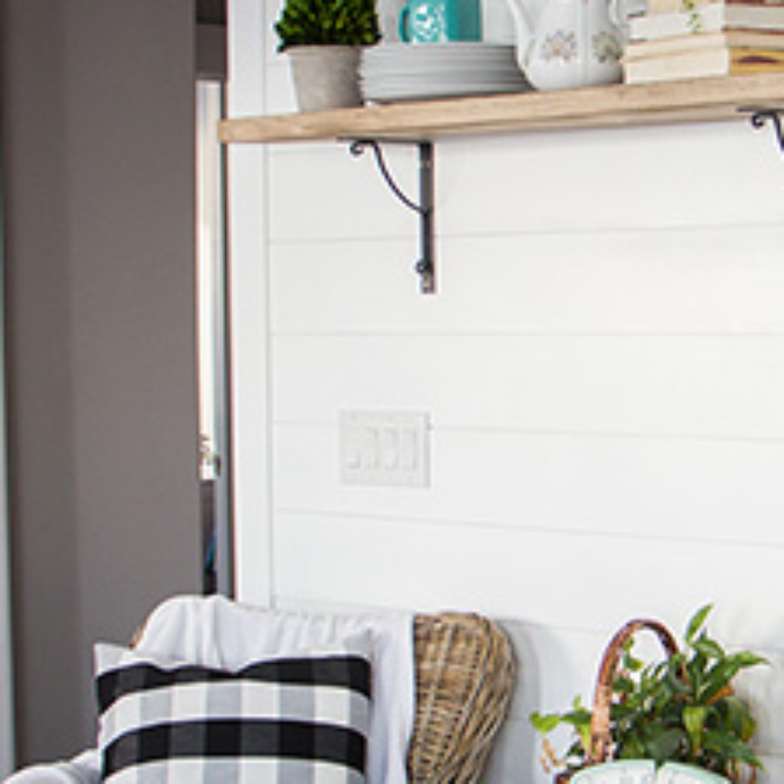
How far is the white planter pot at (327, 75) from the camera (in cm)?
353.3
